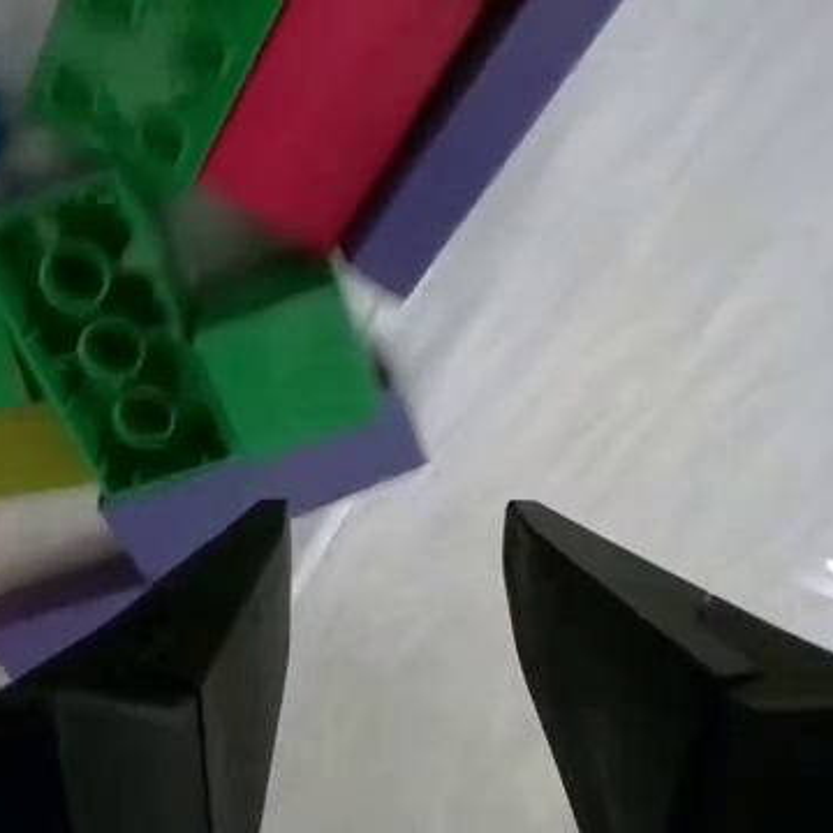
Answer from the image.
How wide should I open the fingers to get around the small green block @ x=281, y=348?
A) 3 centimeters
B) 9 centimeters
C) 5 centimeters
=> A) 3 centimeters
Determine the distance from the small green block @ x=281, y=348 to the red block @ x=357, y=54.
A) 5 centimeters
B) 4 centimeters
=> A) 5 centimeters
